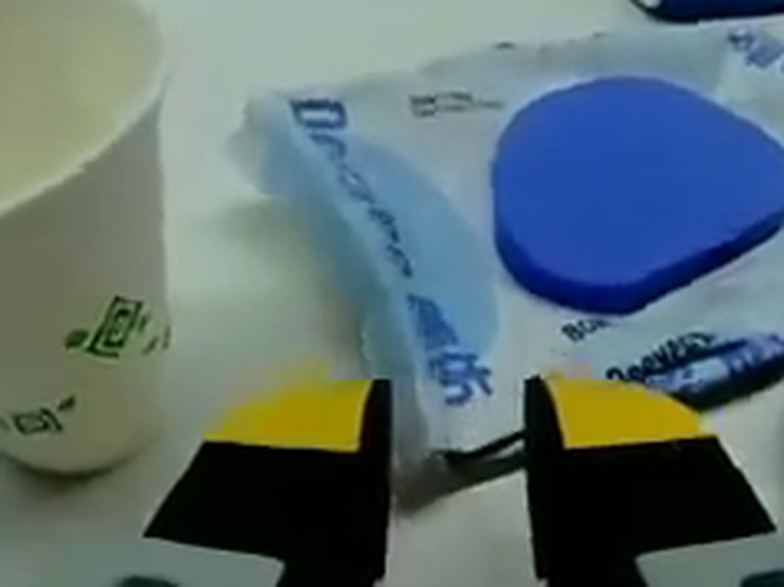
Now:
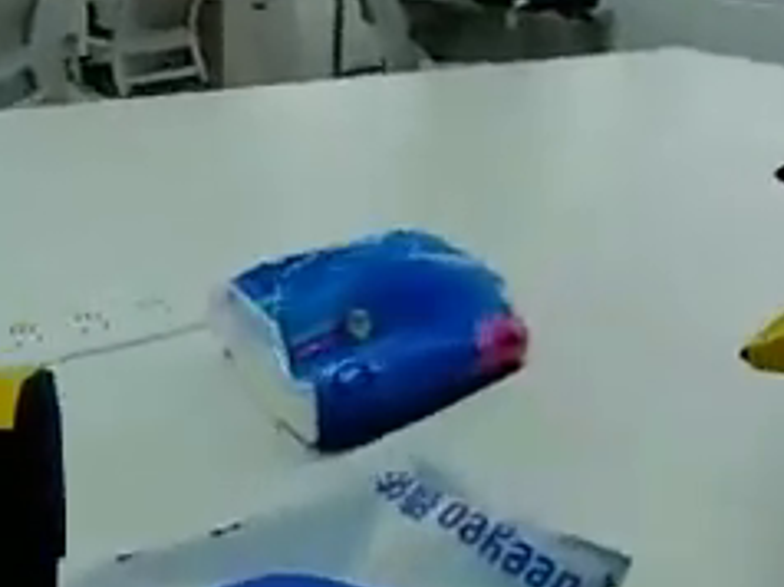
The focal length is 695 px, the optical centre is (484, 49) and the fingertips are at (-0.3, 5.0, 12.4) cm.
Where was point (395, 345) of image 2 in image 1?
out of view
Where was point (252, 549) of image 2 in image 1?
[622, 56]
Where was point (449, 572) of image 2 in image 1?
out of view
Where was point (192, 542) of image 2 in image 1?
[569, 42]
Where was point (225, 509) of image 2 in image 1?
[592, 26]
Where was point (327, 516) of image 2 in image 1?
[685, 46]
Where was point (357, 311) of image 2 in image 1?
out of view
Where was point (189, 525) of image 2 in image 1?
[559, 35]
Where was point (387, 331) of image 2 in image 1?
out of view
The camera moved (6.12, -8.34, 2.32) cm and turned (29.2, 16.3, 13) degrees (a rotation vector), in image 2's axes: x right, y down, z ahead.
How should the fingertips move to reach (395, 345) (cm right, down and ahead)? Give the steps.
Same point in image 1: out of view, so can't triangulate
Depth ≈ 32.1 cm
Right of the camera ≈ -4.4 cm
Down from the camera ≈ 14.7 cm
From the fingertips = (right, down, depth) − fingertips = (-4.4, 14.7, 32.1) − (-0.3, 5.0, 12.4) = (-4.1, 9.7, 19.7) cm
If I closed now, would that point be between the fingertips? no
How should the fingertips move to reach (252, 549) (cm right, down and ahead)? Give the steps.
Same point in image 1: (622, 56)
Lens distortion: too large to triangulate
Depth ≈ 19.4 cm
Right of the camera ≈ -8.4 cm
Down from the camera ≈ 18.1 cm
From the fingertips = (right, down, depth) − fingertips = (-8.4, 18.1, 19.4) − (-0.3, 5.0, 12.4) = (-8.1, 13.1, 7.0) cm
If I closed now, would that point be between the fingertips? no
